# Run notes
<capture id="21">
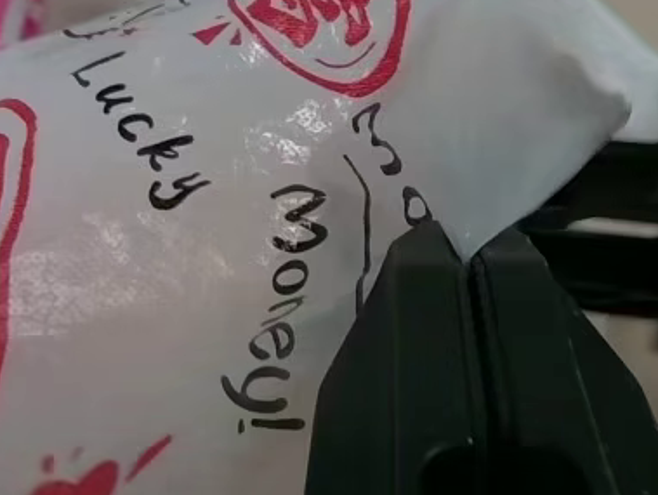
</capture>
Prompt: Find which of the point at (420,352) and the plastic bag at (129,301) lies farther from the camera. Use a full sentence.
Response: From the camera's viewpoint, the farther of the point at (420,352) and the plastic bag at (129,301) is the plastic bag at (129,301).

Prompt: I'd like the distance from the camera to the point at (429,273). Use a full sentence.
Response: In this image, the depth of the point at (429,273) is roughly 3.1 inches.

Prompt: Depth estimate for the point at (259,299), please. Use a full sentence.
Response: The depth of the point at (259,299) is 4.3 inches.

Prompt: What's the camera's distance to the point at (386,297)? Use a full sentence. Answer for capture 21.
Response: The camera is separated from the point at (386,297) by 3.0 inches.

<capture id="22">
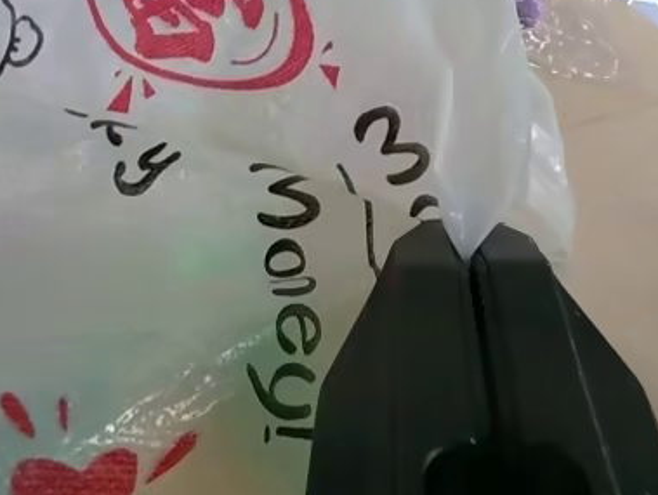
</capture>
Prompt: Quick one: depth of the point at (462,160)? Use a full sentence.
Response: Looking through the camera, the point at (462,160) is about 3.9 inches away.

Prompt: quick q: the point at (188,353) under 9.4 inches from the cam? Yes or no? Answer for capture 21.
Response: Yes

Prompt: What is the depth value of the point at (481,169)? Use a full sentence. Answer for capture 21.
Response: The camera sees the point at (481,169) at a depth of 4.2 inches.

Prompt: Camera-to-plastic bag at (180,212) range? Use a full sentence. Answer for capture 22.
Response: The plastic bag at (180,212) appears at a camera distance of 4.7 inches.

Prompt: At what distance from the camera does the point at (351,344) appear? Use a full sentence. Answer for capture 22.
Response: From where the picture was taken, the point at (351,344) is about 2.9 inches away.

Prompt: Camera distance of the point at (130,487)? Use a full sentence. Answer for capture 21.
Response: From where the picture was taken, the point at (130,487) is about 3.9 inches away.

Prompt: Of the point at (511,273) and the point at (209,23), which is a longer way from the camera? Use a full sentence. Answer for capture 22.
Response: Of the point at (511,273) and the point at (209,23), the one with the larger depth is the point at (209,23).

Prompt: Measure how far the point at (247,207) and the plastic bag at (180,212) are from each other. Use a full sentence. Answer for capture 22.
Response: Going straight from the point at (247,207) to the plastic bag at (180,212) covers 0.5 inches.

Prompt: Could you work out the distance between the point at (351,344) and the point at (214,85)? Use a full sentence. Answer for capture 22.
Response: The vector from the point at (351,344) to the point at (214,85) has a length of 2.7 inches.

